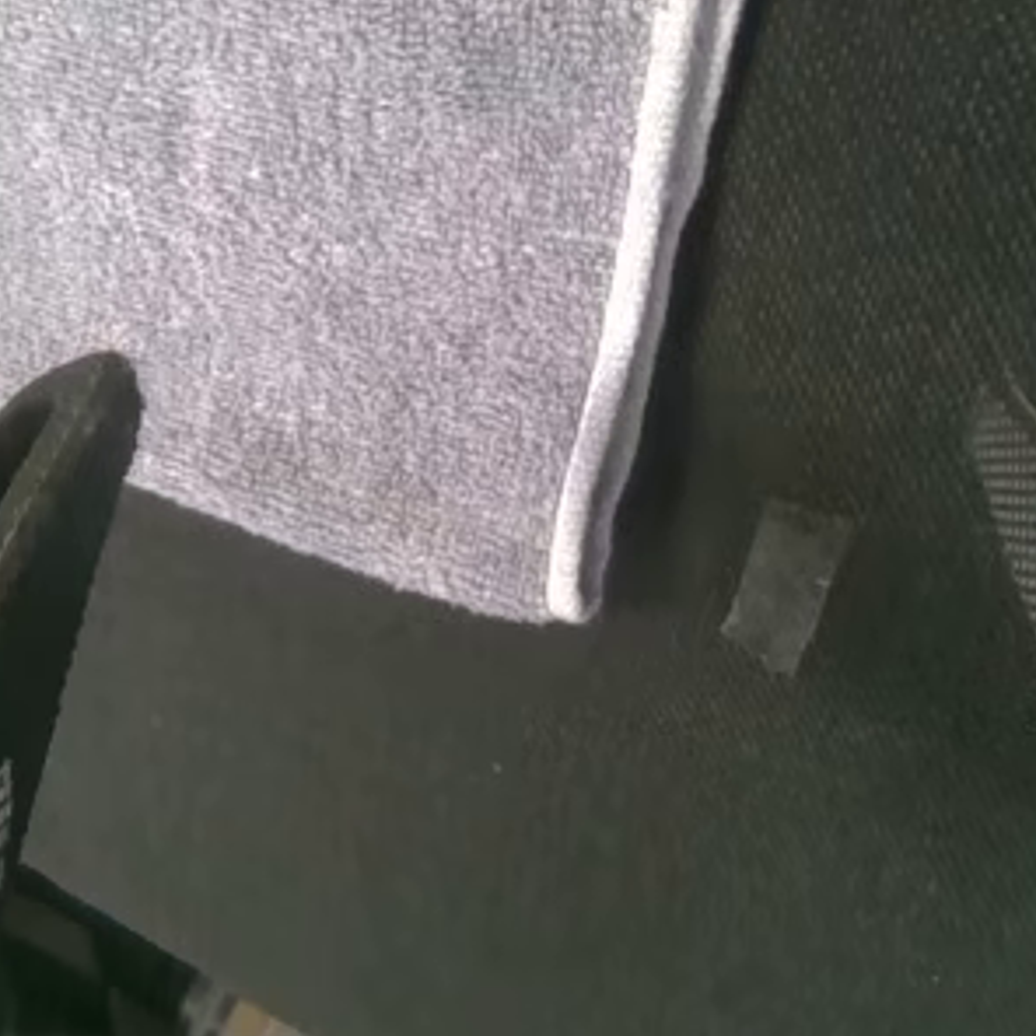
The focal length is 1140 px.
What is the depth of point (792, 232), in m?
0.166
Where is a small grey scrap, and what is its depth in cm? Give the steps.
Pixel: (785, 582)
Edges: (743, 571), (823, 598)
Span in pixels = sqrt((823 - 743)**2 + (598 - 571)**2) = 84 px
Physical span ~ 1.3 cm
Distance from the camera = focal length * physical span / span in pixels = 1140 * 1.3 / 84 = 17.6 cm
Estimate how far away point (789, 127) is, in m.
0.161
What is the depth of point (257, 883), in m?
0.277
